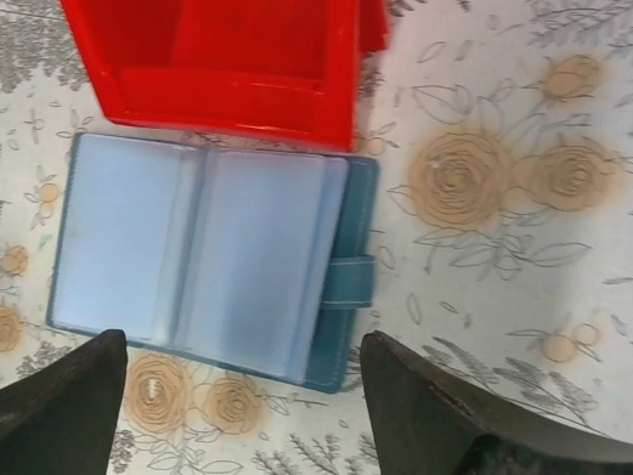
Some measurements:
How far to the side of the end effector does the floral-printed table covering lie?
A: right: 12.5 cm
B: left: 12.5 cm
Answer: A
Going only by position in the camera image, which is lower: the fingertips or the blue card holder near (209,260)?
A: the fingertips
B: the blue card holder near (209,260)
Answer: A
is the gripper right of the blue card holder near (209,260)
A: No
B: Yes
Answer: B
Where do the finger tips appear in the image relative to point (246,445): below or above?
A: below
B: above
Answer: B
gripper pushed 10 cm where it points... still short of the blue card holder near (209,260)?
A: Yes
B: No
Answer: B
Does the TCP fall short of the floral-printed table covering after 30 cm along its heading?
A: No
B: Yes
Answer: A
